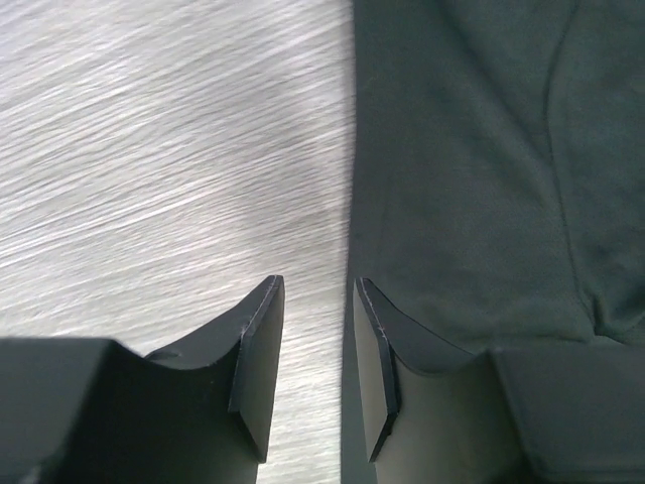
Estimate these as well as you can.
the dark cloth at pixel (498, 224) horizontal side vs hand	Right.
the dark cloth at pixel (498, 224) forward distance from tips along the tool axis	4.1 cm.
